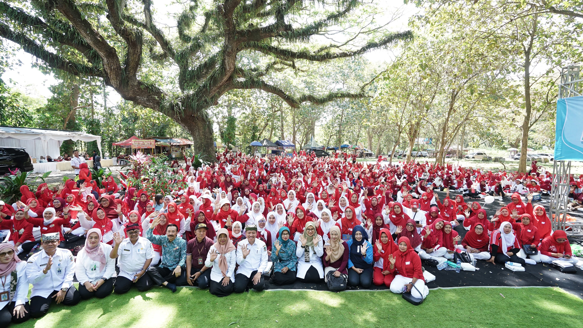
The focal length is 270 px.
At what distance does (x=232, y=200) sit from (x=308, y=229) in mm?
3818

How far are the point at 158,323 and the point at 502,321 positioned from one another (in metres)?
4.32

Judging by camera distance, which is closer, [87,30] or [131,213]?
[131,213]

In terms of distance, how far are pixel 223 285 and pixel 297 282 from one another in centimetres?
117

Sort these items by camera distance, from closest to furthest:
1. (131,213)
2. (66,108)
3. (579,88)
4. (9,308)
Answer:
(9,308), (131,213), (579,88), (66,108)

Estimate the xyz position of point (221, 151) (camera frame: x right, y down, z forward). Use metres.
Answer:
(-7.99, -1.39, 30.41)

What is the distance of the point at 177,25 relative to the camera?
38.9 feet

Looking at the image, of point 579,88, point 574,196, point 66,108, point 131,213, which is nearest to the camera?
point 131,213

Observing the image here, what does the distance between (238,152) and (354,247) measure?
53.3ft

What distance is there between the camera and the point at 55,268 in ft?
12.0

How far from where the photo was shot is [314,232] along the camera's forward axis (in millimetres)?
4426

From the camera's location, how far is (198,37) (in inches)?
458

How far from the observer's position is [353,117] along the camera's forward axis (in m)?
31.9

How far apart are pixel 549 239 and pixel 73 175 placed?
19.8 metres

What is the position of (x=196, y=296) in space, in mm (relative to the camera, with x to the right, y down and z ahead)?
(-1381, 1928, 3910)

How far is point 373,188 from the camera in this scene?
8.40 metres

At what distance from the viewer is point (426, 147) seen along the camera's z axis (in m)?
65.6

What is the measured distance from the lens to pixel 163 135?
96.3 ft

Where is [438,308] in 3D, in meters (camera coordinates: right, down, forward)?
(1.98, 1.95, 3.62)

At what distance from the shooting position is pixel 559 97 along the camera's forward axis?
19.2ft

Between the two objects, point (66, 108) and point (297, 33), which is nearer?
point (297, 33)

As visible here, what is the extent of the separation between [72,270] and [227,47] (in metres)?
8.69

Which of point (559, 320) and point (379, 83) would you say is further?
point (379, 83)
